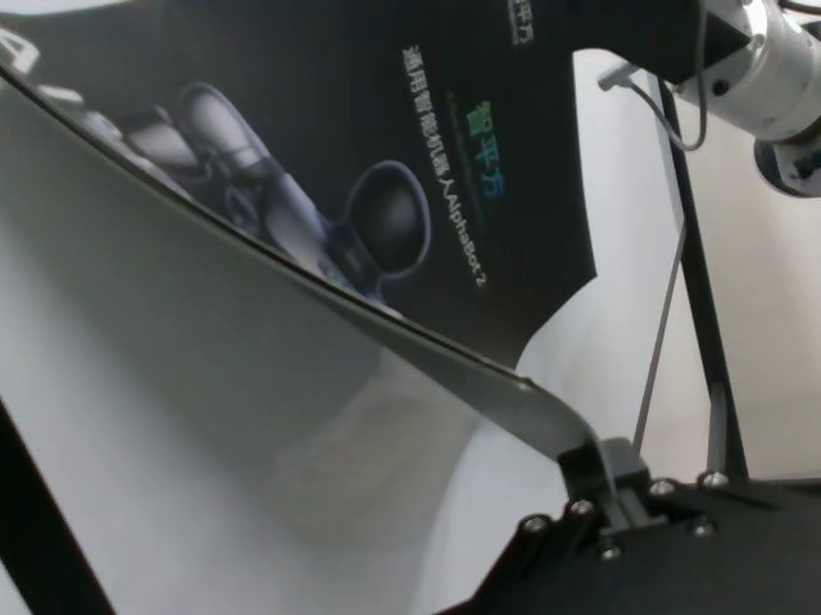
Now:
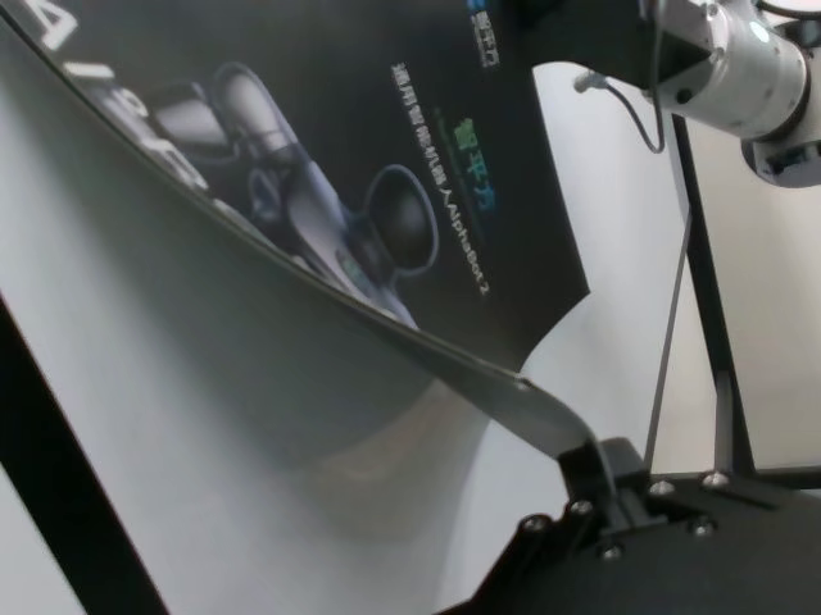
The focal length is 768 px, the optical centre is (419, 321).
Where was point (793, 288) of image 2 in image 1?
[787, 299]
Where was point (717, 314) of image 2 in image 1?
[711, 324]
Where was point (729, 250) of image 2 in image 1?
[724, 260]
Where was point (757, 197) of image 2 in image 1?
[752, 208]
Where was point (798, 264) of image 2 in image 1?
[793, 275]
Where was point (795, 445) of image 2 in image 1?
[790, 456]
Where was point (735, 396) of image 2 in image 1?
[729, 406]
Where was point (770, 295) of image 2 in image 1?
[764, 305]
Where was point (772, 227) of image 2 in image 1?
[767, 238]
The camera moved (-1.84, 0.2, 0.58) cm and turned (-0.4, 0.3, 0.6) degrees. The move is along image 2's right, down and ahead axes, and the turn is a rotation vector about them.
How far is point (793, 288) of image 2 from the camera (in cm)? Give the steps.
Same point in image 1: (787, 299)
Lens distortion: small
With the camera's turn undone = (787, 299) rotated by (0.4, -0.3, -0.6) degrees = (782, 290)
Parallax in x = 782 - 793 = -11 px
Pixels from centre = 782 - 419 = 363 px
Depth = (focal length · move right - pixels from centre · move ahead) / parallax = (768 · (-1.84) - 363 · 0.58) / (-11) = (-1413.12 - 210.54) / (-11) = -1623.66 / (-11) = 147.6 cm
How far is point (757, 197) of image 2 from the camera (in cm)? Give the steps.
Same point in image 1: (752, 208)
Lens distortion: small
With the camera's turn undone = (752, 208) rotated by (0.4, -0.3, -0.6) degrees = (746, 199)
Parallax in x = 746 - 757 = -11 px
Pixels from centre = 746 - 419 = 327 px
Depth = (focal length · move right - pixels from centre · move ahead) / parallax = (768 · (-1.84) - 327 · 0.58) / (-11) = (-1413.12 - 189.66) / (-11) = -1602.78 / (-11) = 145.7 cm
